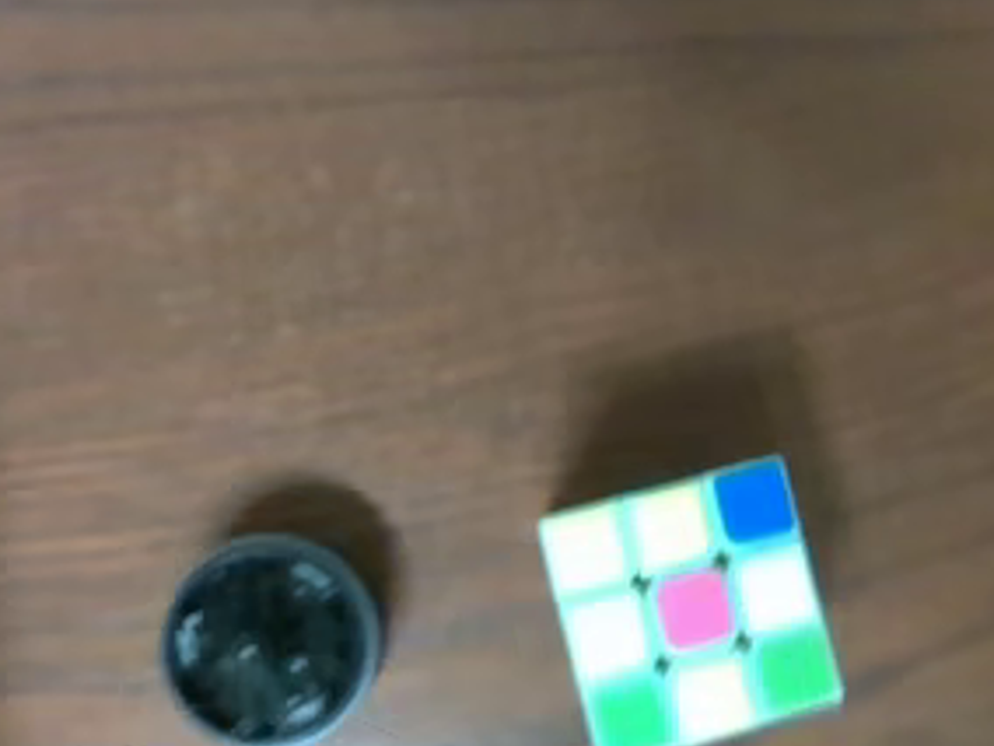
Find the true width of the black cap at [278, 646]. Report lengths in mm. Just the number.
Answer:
51
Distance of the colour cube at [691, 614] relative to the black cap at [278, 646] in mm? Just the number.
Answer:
102
